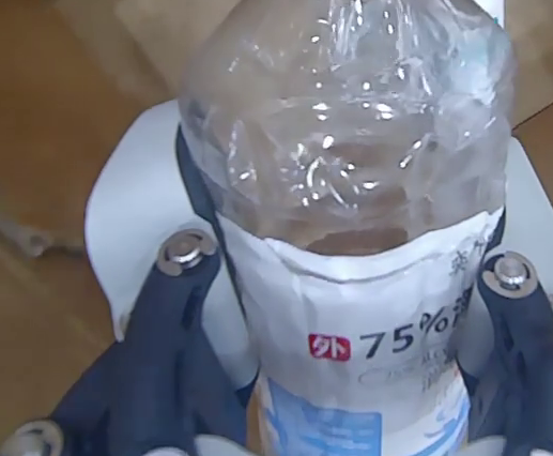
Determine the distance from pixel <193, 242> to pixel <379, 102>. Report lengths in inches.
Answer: 1.7 inches
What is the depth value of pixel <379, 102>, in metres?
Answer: 0.076 metres
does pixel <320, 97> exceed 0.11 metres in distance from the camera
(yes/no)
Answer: no
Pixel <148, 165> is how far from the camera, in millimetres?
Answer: 109 millimetres
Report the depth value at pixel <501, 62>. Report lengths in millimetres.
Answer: 81 millimetres
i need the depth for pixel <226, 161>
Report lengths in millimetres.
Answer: 86 millimetres
